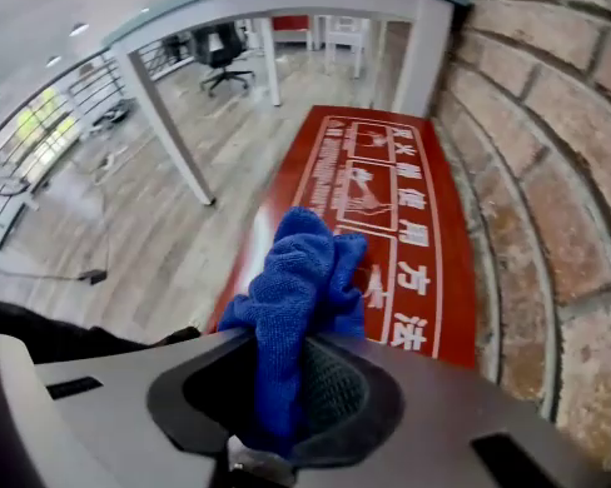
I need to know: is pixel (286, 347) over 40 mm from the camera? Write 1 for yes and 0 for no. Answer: 1
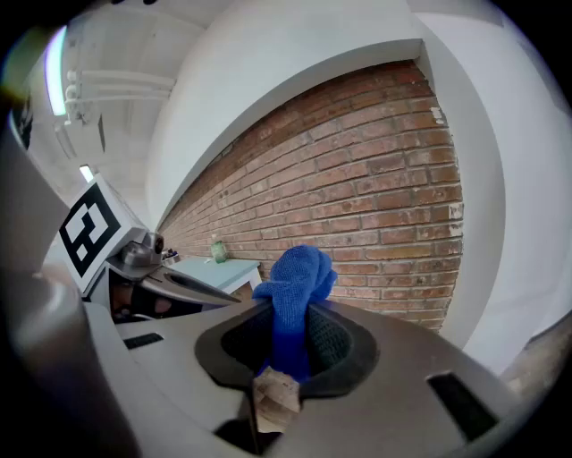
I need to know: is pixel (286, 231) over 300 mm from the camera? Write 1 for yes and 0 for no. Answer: 1
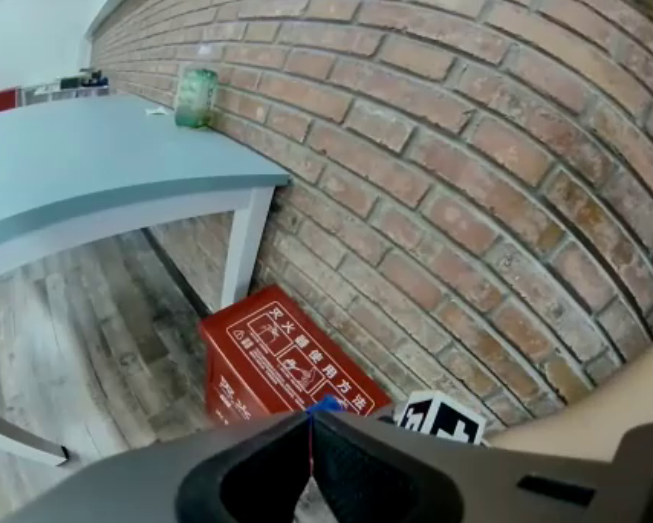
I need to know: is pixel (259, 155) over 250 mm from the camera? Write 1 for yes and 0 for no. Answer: 1
